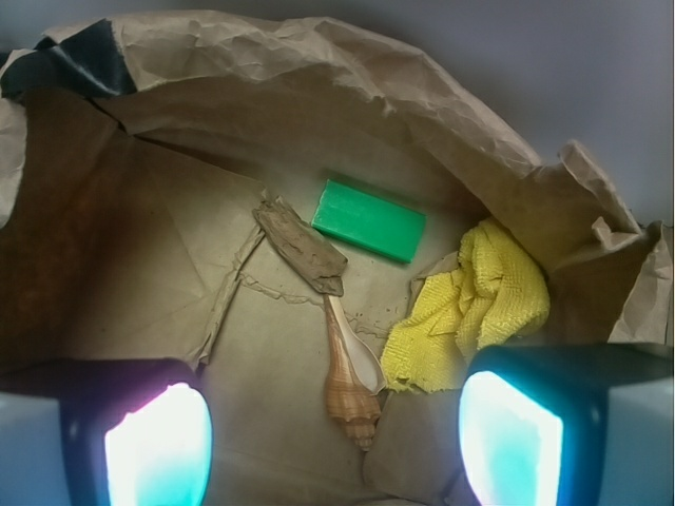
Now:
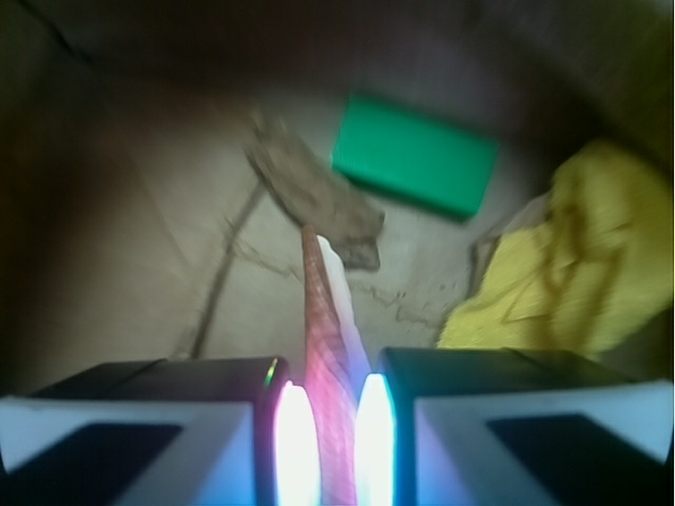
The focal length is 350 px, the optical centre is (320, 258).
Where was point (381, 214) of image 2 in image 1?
[345, 260]
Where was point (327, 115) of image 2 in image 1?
[311, 186]
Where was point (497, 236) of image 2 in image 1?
[424, 277]
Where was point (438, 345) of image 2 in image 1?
[383, 351]
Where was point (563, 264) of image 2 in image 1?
[465, 298]
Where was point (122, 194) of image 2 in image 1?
[161, 237]
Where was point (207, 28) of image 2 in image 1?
[228, 125]
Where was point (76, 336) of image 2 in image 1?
[122, 340]
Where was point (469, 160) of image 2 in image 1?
[406, 225]
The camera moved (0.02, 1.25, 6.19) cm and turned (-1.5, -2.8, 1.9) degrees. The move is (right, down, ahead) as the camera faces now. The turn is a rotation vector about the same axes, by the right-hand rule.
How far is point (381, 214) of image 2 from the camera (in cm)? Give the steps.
Match in image 1: (345, 260)
Lens distortion: small
Without the rotation = (345, 260) rotated by (1.5, 2.8, -1.9) degrees = (362, 250)
Shift in y = 250 − 214 = 36 px
Pixels from centre = 250 − 258 = -8 px
Depth = (focal length × move down − pixels from centre × move ahead) ÷ shift = (350 × 1.25 − (-8) × 6.19) ÷ 36 = (437.5 − (-49.52)) ÷ 36 = 487.02 ÷ 36 = 13.5 cm
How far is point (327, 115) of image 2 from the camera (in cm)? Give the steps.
Match in image 1: (311, 186)
Lens distortion: small
Without the rotation = (311, 186) rotated by (1.5, 2.8, -1.9) degrees = (326, 176)
Shift in y = 176 − 115 = 61 px
Pixels from centre = 176 − 258 = -82 px
Depth = (focal length × move down − pixels from centre × move ahead) ÷ shift = (350 × 1.25 − (-82) × 6.19) ÷ 61 = (437.5 − (-507.58)) ÷ 61 = 945.08 ÷ 61 = 15.5 cm
